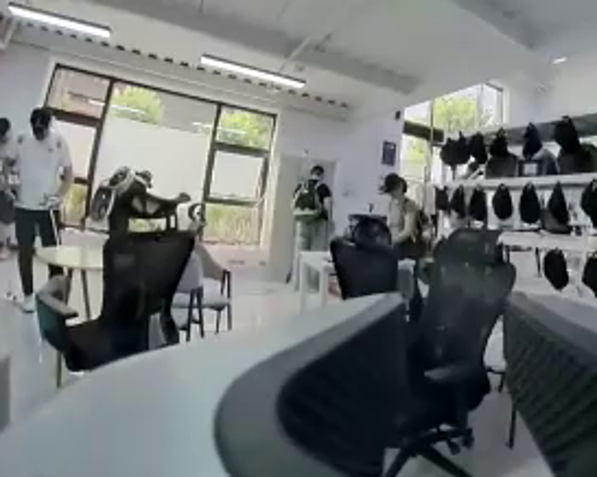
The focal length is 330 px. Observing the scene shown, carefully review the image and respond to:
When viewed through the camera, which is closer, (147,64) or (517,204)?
(517,204)

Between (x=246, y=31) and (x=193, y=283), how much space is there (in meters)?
2.478

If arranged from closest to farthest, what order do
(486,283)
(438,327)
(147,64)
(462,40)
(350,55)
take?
(486,283) → (438,327) → (462,40) → (350,55) → (147,64)

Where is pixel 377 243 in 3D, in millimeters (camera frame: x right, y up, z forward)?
(379, -36, 1654)

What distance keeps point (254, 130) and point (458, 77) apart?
281.9cm

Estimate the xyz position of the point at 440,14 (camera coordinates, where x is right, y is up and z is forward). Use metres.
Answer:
(1.064, 1.864, 2.149)

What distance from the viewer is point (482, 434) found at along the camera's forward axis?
5.171 ft

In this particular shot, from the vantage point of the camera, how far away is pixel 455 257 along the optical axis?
1.576m

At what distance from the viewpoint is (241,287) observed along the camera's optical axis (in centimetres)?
461.7

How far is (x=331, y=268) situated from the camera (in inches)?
103.22

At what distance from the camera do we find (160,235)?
5.078 feet

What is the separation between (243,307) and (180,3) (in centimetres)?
311.4

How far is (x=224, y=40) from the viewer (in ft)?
10.227

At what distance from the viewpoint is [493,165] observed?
7.053 feet

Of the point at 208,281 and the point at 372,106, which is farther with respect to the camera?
the point at 372,106

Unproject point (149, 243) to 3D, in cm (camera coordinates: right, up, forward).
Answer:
(-62.5, -4.1, 150.3)

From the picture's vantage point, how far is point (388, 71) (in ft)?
11.788

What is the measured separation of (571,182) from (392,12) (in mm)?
2065

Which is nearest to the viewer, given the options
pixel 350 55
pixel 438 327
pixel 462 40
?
pixel 438 327

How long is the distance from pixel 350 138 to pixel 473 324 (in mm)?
3904

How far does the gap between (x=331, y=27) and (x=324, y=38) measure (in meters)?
0.277

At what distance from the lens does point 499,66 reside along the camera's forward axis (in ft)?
8.283

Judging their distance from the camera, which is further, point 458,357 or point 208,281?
point 208,281
